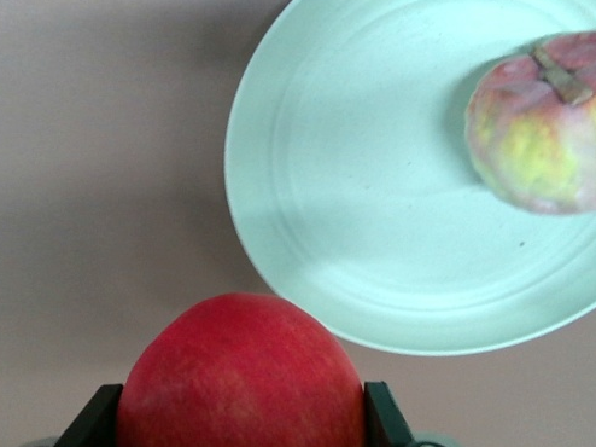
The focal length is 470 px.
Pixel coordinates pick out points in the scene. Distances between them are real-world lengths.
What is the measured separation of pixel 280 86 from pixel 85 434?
17.3 centimetres

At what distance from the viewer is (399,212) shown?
10.38 inches

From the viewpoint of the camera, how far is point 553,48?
214 millimetres

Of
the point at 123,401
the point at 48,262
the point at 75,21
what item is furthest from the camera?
the point at 48,262

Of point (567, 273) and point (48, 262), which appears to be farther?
point (48, 262)

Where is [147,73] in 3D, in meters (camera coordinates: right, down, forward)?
(-0.078, -0.078, 0.238)

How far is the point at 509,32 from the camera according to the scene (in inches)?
8.66

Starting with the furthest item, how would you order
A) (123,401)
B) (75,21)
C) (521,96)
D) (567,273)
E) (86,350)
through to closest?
(86,350) > (567,273) > (75,21) > (521,96) > (123,401)

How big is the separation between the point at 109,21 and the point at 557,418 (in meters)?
0.384

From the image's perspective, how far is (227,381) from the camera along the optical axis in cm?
12.0

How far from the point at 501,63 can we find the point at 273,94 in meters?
0.110

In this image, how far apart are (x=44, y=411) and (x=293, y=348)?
0.336 metres

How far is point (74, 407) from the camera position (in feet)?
1.192

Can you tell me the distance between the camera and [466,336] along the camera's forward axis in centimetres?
28.3

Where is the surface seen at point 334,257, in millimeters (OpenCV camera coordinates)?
(21, 20, 277)

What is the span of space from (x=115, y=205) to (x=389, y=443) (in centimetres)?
21.7

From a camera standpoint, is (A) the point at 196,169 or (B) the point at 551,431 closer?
(A) the point at 196,169

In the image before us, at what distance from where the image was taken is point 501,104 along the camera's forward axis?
21.0 cm

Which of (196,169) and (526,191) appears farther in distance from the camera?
(196,169)

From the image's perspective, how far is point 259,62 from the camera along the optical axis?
219 millimetres

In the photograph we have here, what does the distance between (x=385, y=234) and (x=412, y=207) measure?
0.87 inches

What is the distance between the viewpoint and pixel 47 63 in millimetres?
238

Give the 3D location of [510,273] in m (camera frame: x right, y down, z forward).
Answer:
(0.123, 0.029, 0.275)
